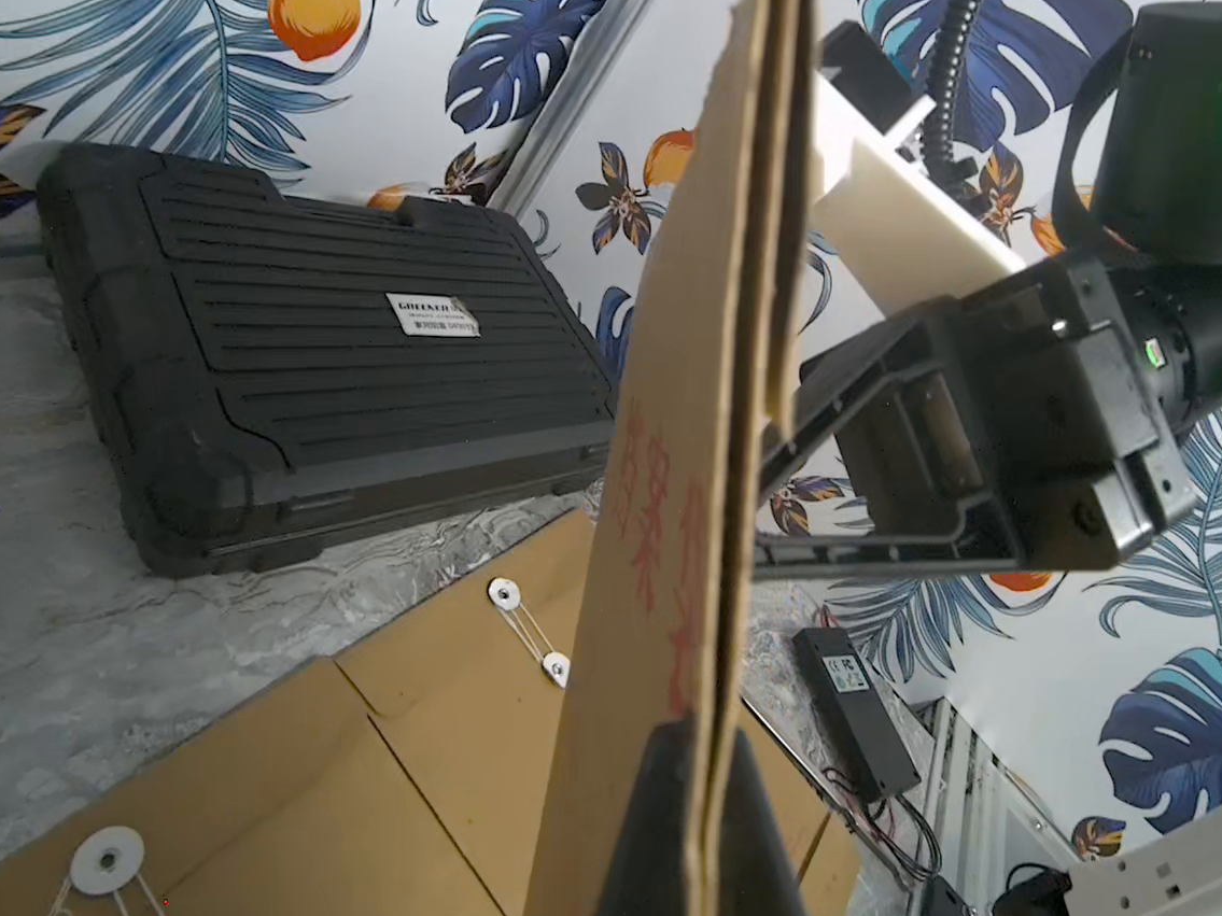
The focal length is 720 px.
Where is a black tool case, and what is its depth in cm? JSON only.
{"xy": [343, 369], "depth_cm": 46.4}
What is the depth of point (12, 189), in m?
0.47
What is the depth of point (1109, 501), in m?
0.17
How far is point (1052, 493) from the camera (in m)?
0.18
